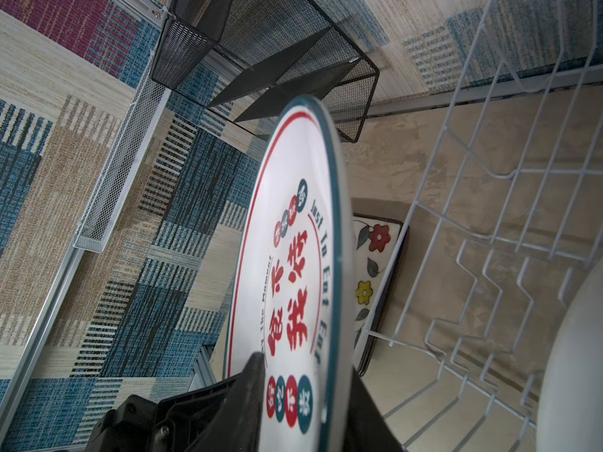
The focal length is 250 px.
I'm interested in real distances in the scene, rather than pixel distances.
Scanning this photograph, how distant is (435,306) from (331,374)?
0.338 meters

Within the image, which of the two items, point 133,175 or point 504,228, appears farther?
point 133,175

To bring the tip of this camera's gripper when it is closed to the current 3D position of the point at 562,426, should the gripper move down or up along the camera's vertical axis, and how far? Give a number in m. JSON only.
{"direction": "down", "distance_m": 0.037}

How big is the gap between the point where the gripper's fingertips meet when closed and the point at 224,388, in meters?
0.094

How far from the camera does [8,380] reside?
577mm

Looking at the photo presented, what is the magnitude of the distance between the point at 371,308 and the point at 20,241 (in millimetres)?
732

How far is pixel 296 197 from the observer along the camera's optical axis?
0.431 feet

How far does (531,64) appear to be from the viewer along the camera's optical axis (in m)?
0.342

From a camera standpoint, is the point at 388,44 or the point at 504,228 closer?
the point at 504,228

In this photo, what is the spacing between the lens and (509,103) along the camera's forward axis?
35.0 cm

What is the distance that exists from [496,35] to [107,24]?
73.0cm

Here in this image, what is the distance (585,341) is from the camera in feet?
0.395

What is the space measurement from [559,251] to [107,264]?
85.1 cm

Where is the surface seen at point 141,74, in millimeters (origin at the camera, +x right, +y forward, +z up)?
(-382, 597, 336)

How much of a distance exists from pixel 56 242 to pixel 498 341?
32.87 inches

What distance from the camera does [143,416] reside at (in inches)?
6.61

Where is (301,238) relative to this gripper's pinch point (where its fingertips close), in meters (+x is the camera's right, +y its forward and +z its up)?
(0.001, 0.017, 0.045)

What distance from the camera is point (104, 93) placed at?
565mm

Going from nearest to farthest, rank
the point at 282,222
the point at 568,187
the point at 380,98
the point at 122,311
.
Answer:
1. the point at 282,222
2. the point at 568,187
3. the point at 380,98
4. the point at 122,311

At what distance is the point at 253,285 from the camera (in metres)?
0.187

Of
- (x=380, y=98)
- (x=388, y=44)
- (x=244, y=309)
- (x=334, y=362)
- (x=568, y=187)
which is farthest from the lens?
(x=380, y=98)

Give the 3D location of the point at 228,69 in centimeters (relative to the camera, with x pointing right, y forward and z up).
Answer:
(-19.3, 66.8, 38.6)

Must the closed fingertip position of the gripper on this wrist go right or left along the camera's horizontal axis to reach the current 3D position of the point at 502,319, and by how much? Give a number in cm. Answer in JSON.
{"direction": "right", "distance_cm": 22.7}

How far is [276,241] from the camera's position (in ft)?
0.508

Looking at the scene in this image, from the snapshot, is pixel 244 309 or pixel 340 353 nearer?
pixel 340 353

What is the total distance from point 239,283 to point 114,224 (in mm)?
488

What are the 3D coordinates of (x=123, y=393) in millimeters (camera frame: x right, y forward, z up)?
(-515, 728, -452)
